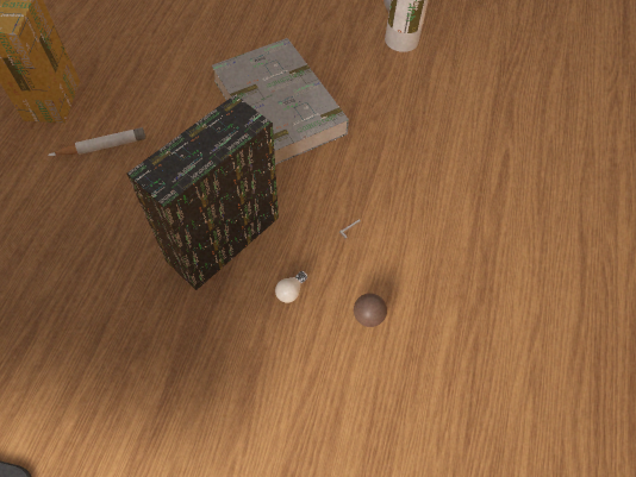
Of the ball near 369,309 and the marker near 103,142, the camera is closer to the ball.
Relative to the camera, point 309,121 sits at a depth of 858 millimetres.
Point 251,92 lies at a distance from the ball near 369,309 of about 400 millimetres.
In camera coordinates, the box near 25,52 has a depth of 763 millimetres.
The nearer to the camera, of point 129,328 and point 251,92, is point 129,328.
From where the picture was taken, the bulb near 290,287 is about 729 millimetres away.
The camera is separated from point 58,41 by 850 millimetres.
Of point 295,8 and point 605,440, the more distant from the viewpoint is point 295,8.
